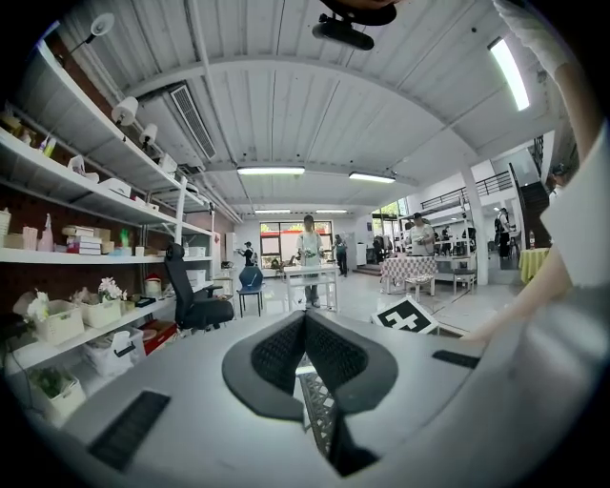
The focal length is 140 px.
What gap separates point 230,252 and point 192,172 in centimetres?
315.9

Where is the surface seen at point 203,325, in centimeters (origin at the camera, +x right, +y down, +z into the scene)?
(-84.8, 71.8, 97.8)

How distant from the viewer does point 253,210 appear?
4.872 m

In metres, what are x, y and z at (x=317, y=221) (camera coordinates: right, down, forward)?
(0.568, -0.762, 5.325)

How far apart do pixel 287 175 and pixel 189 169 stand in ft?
7.052

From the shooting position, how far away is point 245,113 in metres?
1.511

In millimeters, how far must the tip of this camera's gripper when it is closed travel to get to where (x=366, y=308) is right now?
2671

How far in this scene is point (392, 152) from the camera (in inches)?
94.59

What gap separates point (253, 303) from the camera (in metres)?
2.849

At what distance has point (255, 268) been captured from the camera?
263.7 cm

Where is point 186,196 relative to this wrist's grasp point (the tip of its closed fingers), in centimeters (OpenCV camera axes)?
(-155.7, -65.4, 144.4)

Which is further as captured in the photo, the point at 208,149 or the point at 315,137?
the point at 315,137

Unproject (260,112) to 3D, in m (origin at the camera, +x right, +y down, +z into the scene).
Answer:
(-0.582, -1.789, 1.543)

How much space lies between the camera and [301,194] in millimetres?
4489

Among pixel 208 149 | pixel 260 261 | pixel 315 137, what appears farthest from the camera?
pixel 260 261

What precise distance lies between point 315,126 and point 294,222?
365.7cm

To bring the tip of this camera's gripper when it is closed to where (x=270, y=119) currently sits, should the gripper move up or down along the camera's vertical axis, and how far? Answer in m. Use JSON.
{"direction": "up", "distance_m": 1.837}

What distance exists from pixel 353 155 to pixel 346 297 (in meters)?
3.023

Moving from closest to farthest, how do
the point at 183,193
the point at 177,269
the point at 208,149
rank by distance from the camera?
the point at 177,269 < the point at 183,193 < the point at 208,149

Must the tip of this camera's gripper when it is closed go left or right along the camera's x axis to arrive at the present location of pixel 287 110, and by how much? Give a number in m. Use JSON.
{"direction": "left", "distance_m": 0.219}

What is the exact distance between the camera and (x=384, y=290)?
2.971 metres

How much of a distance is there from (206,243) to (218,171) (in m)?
1.462

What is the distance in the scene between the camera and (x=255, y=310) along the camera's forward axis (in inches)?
97.62

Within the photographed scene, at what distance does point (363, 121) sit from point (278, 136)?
1382mm

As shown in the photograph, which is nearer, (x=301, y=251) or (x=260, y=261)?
(x=301, y=251)

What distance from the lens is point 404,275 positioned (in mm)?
2273
